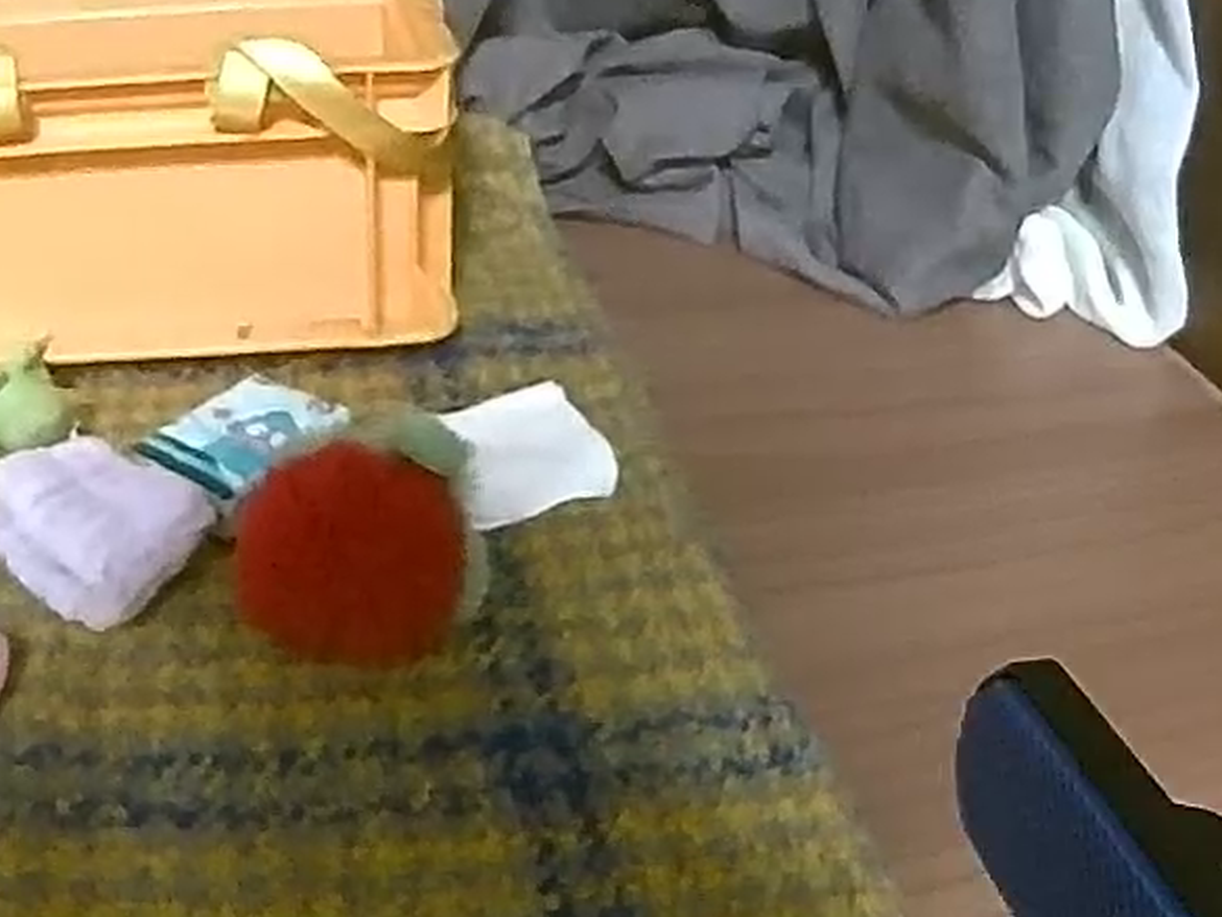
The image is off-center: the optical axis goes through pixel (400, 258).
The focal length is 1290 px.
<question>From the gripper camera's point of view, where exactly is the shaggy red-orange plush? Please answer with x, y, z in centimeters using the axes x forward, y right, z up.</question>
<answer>(40.0, -2.2, -7.7)</answer>
